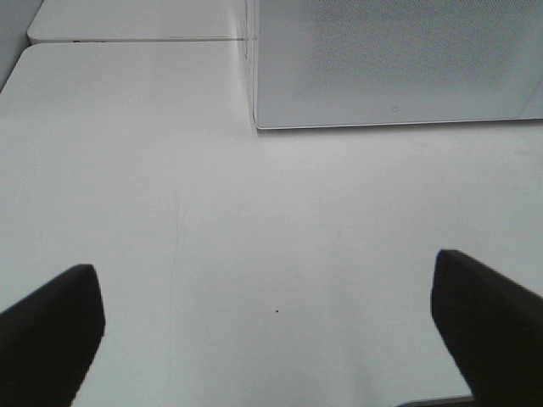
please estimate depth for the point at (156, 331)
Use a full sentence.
In this image, the depth of the point at (156, 331) is roughly 36.4 centimetres.
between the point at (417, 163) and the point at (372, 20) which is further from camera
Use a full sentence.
Of the point at (417, 163) and the point at (372, 20), the more remote from the camera is the point at (417, 163).
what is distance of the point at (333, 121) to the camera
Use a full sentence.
The point at (333, 121) sits 53.1 centimetres from the camera.
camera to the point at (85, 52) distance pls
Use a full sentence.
Looking through the camera, the point at (85, 52) is about 66.1 centimetres away.
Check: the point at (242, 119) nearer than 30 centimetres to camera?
No
